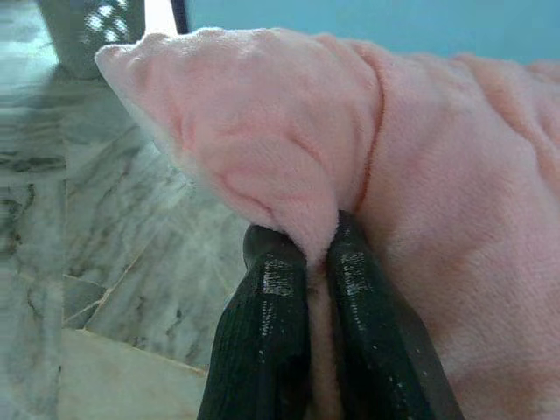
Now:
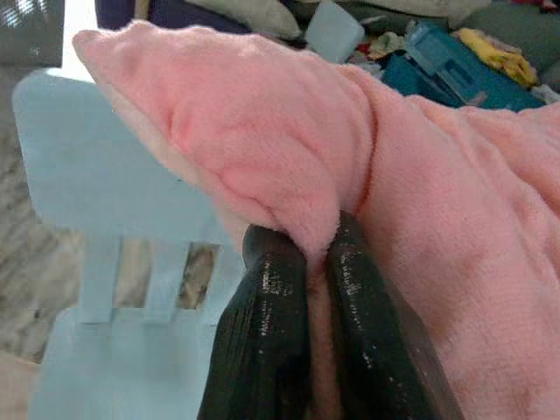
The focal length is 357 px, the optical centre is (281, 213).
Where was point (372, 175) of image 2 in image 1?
moved
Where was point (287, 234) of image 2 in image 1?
moved
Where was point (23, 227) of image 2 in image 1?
[147, 226]
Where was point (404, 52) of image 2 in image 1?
out of view
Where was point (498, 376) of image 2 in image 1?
moved
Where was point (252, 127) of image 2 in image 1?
moved
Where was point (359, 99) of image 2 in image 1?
moved
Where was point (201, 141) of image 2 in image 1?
moved
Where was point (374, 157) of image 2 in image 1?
moved
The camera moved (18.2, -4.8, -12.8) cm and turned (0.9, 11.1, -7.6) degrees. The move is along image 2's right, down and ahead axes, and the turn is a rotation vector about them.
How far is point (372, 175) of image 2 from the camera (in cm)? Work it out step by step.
Same point in image 1: it moved, so can't triangulate
Depth: about 10.1 cm
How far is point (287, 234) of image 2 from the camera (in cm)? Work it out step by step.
Same point in image 1: it moved, so can't triangulate
Depth: about 7.9 cm
